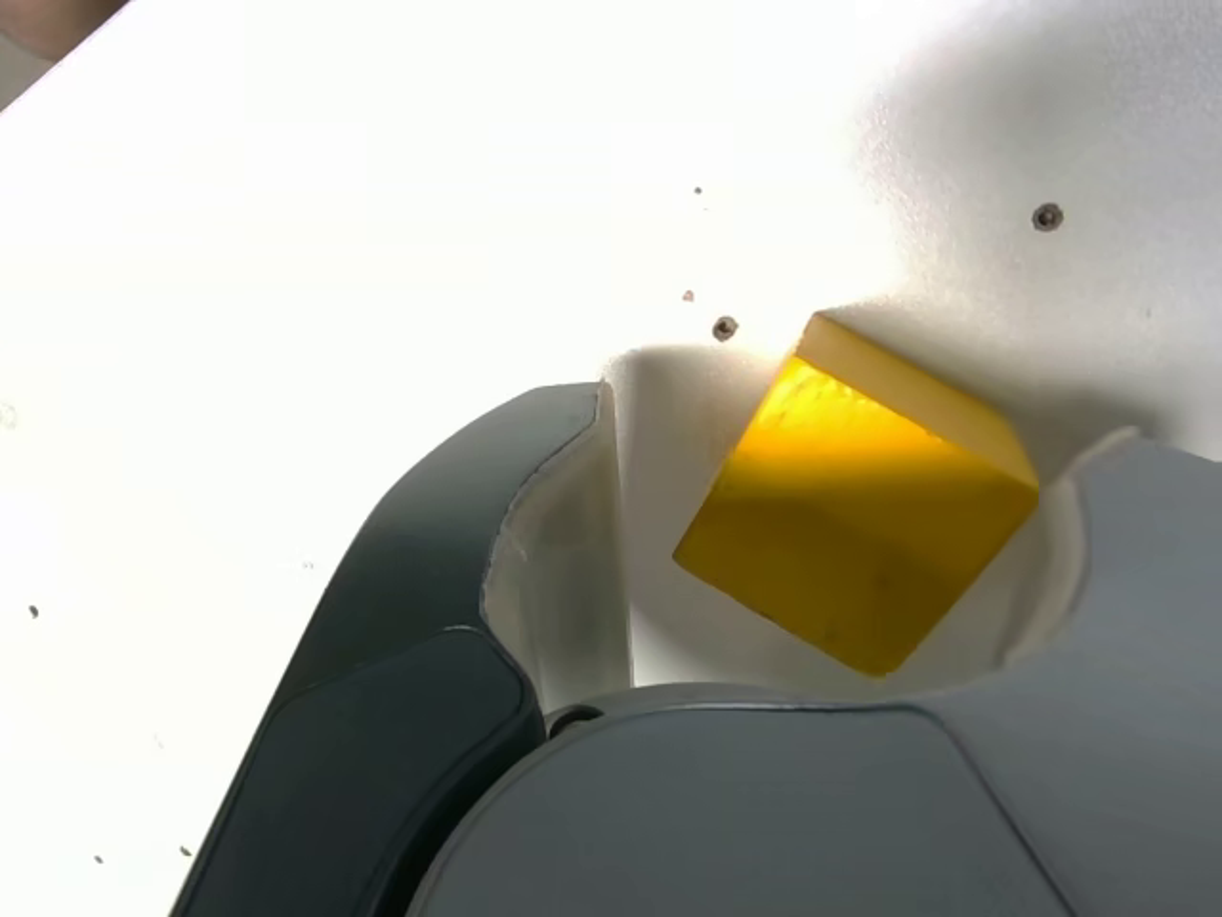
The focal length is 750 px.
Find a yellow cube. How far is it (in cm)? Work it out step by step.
Pixel: (871, 488)
Endpoints: (745, 432), (978, 574)
Apparent span = sqrt((978 - 745)**2 + (574 - 432)**2) = 273 px
Real span ~ 4.0 cm
Depth = focal length * real span / apparent span = 750 * 4.0 / 273 = 11.0 cm
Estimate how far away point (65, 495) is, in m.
0.236
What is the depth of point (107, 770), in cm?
28.3
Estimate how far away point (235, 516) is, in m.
0.213
